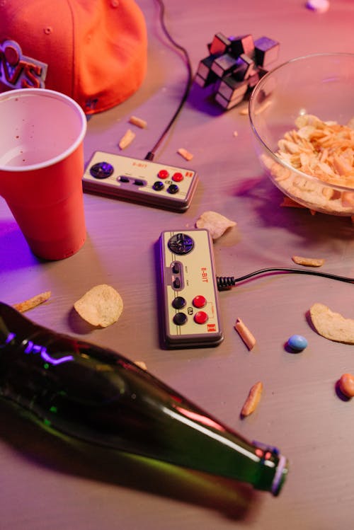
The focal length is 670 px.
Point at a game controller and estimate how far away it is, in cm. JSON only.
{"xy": [188, 291], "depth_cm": 57.4}
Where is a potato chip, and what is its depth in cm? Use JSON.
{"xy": [100, 306], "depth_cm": 57.5}
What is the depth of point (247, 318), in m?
0.580
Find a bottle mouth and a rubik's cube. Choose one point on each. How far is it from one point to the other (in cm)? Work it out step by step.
Bottle mouth: pixel (280, 475), depth ≈ 47.6 cm
Rubik's cube: pixel (235, 66), depth ≈ 70.6 cm
Offset across the image ≈ 35.9 cm
Depth offset = 70.6 - 47.6 = 23.0 cm
Distance = √(offset across the image² + depth offset²) = √(35.9² + 23.0²) = 42.6 cm
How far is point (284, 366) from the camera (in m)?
0.555
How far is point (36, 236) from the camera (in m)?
0.572
